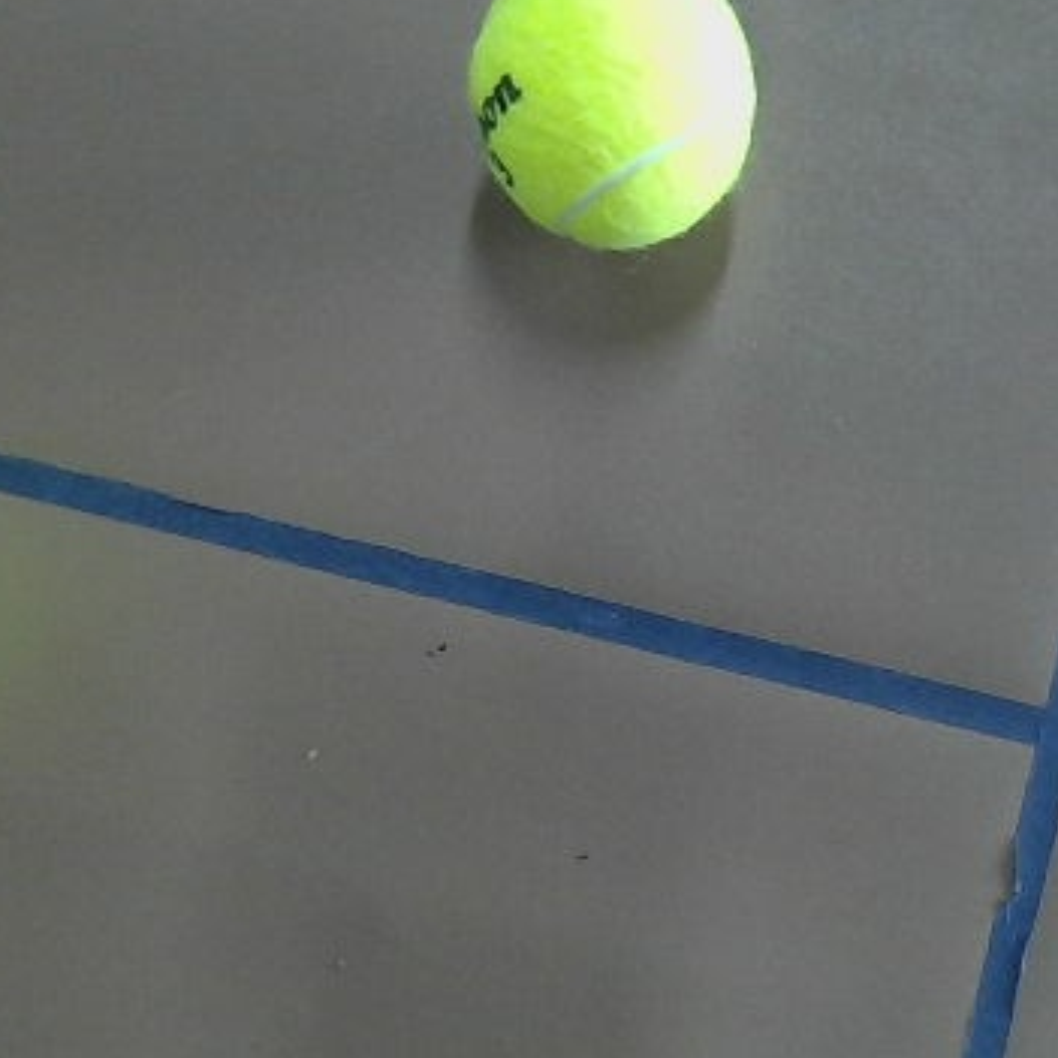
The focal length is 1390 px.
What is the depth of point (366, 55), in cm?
37.2
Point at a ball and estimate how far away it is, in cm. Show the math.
Pixel: (613, 94)
Opposite edges: (474, 113), (752, 113)
Span in the image = 752 - 474 = 278 px
True span ~ 6.4 cm
Distance = focal length * true span / span in the image = 1390 * 6.4 / 278 = 32.0 cm
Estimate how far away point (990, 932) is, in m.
0.35
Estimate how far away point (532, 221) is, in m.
0.37
